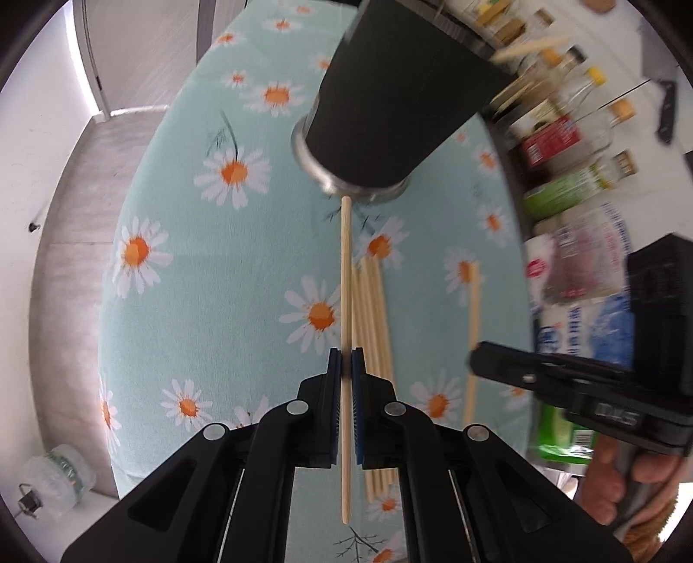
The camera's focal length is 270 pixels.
Question: distance from camera to the daisy-print tablecloth at (208, 303)? (in cm) Digits only.
Answer: 16.4

Question: From where this photo was taken, how far away is the black utensil holder at (389, 98)? (in cm) Digits only.
Answer: 12.3

Question: Depth estimate for the point at (207, 250), please. (in cm) Digits only.
Answer: 16.9

Question: how far away is the point at (305, 341) from the camera in this shot
(in cm) Digits only.
Answer: 18.5

Question: Is the point at (522, 359) nearer to the camera than the point at (158, 215), or the other way round?
Answer: point at (522, 359)

Question: Any idea how far the daisy-print tablecloth at (208, 303) is from the black utensil holder at (389, 98)? (in cm) Digits only.
Answer: 17.2

